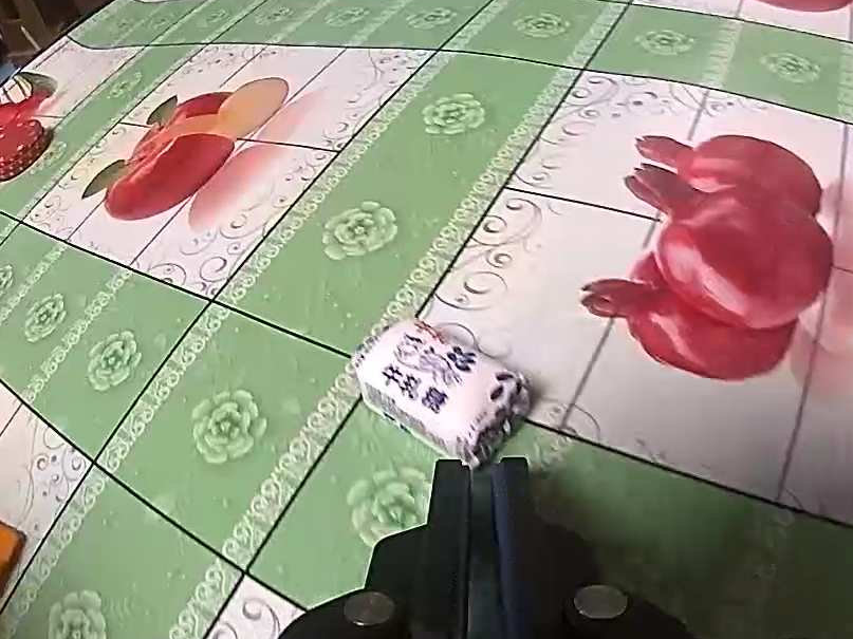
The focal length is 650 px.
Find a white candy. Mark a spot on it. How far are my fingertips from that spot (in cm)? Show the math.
Where the fingertips would meet: pixel (478, 490), depth ≈ 12.9 cm
White candy: pixel (442, 390), depth ≈ 13.6 cm
Ahead = object depth - fingertip depth = 13.6 - 12.9 = 0.7 cm
Right of the fingertips ≈ -0.8 cm
Down from the fingertips ≈ -2.0 cm
Distance = sqrt(ahead^2 + right^2 + down^2) = sqrt(0.7^2 + (-0.8)^2 + (-2.0)^2) = 2.3 cm
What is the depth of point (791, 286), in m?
0.15
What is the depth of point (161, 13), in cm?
35.7
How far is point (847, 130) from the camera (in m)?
0.18
